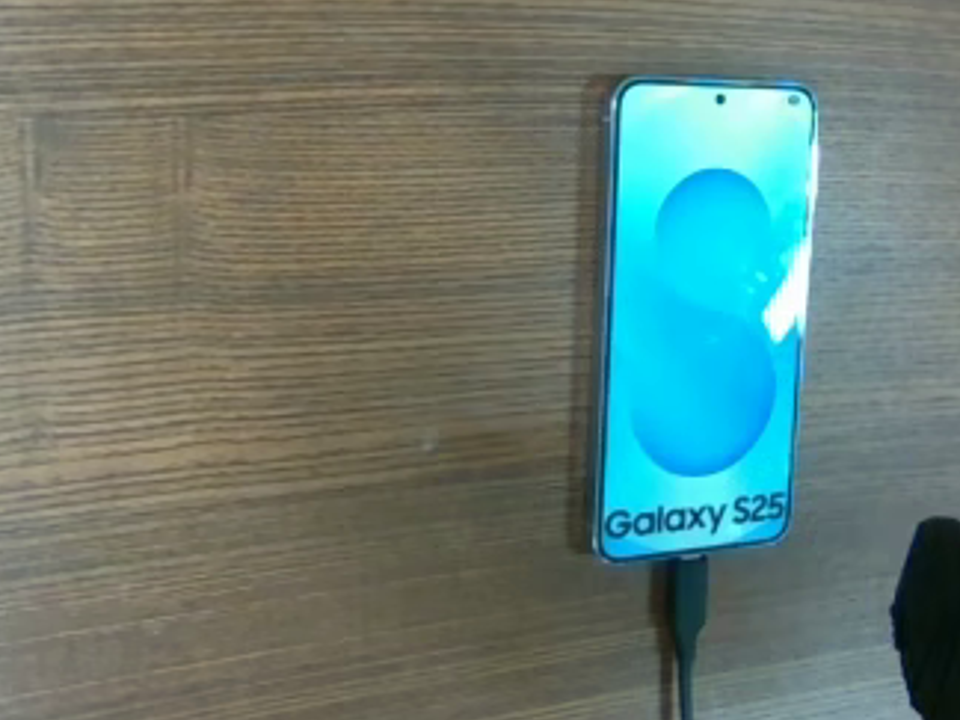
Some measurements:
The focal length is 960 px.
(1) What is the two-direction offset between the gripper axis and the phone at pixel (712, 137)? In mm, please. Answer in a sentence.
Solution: Go 82 mm to the right and 29 mm down.
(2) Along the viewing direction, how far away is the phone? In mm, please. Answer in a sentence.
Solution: I'd estimate 287 mm.
